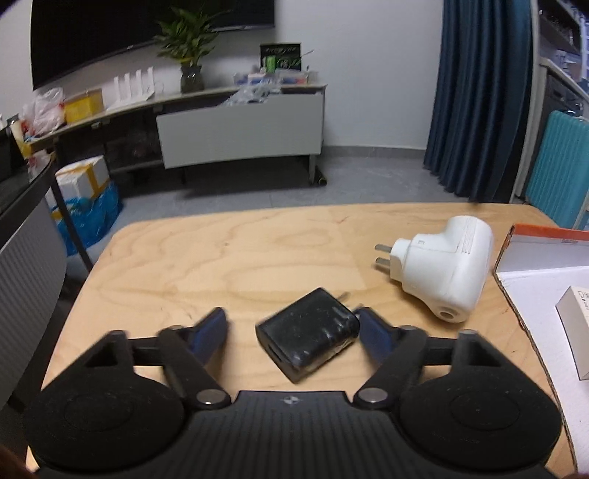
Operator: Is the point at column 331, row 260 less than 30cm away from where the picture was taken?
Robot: Yes.
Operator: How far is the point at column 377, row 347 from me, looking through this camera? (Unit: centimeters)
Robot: 11.9cm.
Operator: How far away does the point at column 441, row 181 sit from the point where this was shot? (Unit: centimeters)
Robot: 125.2cm.
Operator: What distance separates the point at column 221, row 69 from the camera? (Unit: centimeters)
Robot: 111.0cm.
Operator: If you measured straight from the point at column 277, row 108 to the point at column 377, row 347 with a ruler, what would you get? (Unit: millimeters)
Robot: 940mm.
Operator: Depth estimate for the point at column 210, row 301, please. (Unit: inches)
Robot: 7.2in.
